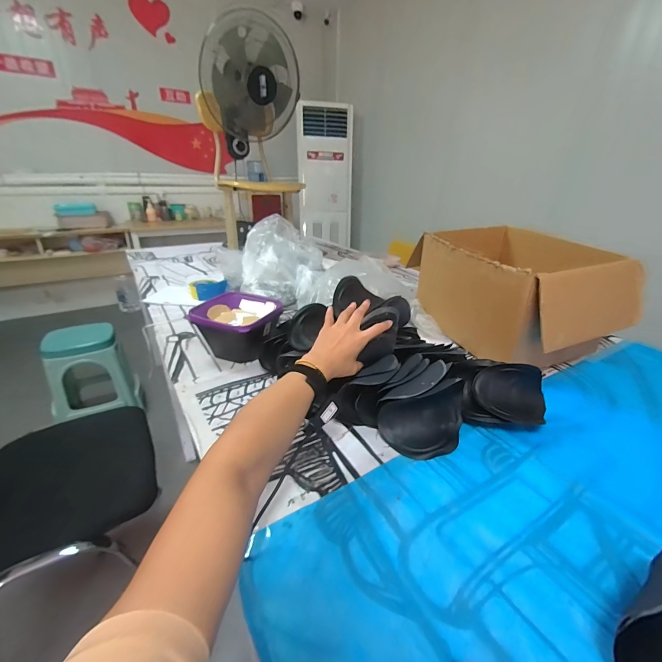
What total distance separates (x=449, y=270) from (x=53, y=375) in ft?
6.437

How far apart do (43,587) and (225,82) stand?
5.901 ft

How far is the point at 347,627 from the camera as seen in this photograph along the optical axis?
357mm

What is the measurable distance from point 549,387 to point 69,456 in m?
1.382

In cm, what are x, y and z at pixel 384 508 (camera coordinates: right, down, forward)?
(7.9, 25.8, 48.6)

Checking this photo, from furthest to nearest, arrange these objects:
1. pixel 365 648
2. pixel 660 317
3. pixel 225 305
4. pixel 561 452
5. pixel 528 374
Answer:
pixel 660 317 > pixel 225 305 > pixel 528 374 > pixel 561 452 > pixel 365 648

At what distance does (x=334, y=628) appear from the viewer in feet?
1.170

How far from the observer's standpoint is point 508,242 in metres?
1.163

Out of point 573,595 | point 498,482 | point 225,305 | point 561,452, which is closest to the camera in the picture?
point 573,595

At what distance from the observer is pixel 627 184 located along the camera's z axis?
2045 mm

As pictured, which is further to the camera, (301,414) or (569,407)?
(569,407)

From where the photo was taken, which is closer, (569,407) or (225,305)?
(569,407)

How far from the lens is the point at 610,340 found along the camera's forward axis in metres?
1.029

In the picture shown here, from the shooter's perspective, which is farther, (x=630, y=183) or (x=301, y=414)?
(x=630, y=183)

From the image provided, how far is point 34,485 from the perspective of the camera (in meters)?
1.040

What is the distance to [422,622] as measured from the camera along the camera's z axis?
36.0 centimetres

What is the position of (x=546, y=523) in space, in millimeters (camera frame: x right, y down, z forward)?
(306, 273, 459)

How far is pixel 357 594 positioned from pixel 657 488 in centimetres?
51.9

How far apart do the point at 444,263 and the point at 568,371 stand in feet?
1.402

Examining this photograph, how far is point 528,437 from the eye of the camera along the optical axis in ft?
2.020

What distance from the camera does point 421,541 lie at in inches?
17.36

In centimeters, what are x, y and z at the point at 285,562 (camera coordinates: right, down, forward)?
(-5.4, 28.7, 42.4)

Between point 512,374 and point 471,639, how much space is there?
459 mm
